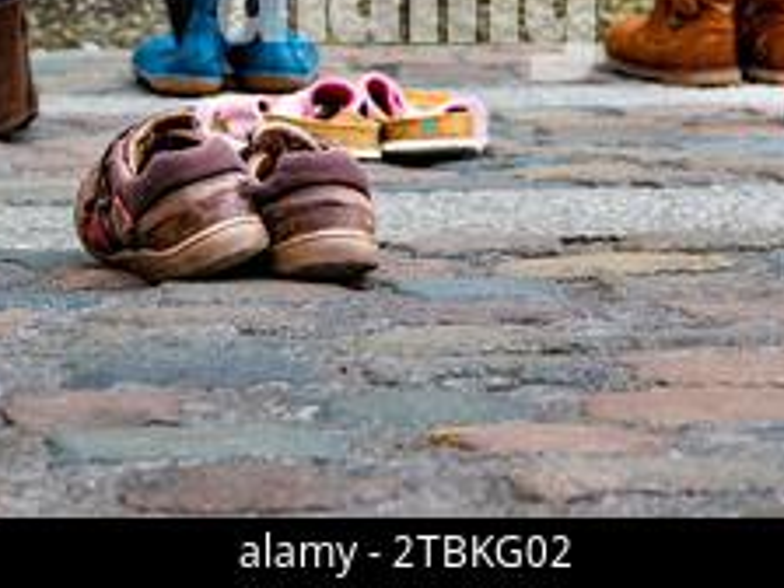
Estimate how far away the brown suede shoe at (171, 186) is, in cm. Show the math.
Edges: (75, 230), (268, 231)
Actual span parallel to the image plane ≈ 23.9 cm
Apparent span = √((268 − 75)² + (231 − 230)²) = 193 px
Focal length ≈ 5290 px
Depth = focal length × actual span ÷ apparent span = 5290 × 23.9 ÷ 193 = 655.1 cm
